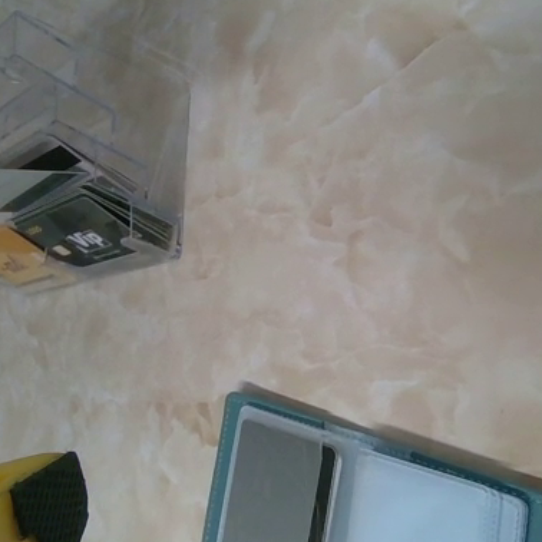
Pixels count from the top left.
Operator: How big is the gap between the gripper tips and the grey card at [263, 512]?
A: 16 centimeters
B: 27 centimeters
C: 10 centimeters
D: 45 centimeters
Robot: A
Operator: Along the gripper frame's vertical axis, how far is the card holder at [390, 521] from where the gripper points?
A: down 10 centimeters
B: up 10 centimeters
Robot: A
Operator: Does the end effector need a leftward or rightward shift to align with the tray at [76, 155]?
A: left
B: right
Robot: A
